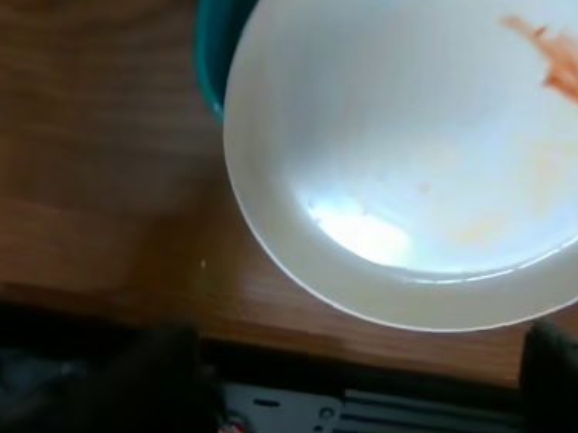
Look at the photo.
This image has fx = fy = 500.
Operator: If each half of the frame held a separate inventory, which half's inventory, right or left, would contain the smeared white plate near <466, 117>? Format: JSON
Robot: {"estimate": "right"}
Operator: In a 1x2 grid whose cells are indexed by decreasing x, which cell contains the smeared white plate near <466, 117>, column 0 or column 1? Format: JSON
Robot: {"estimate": "column 0"}
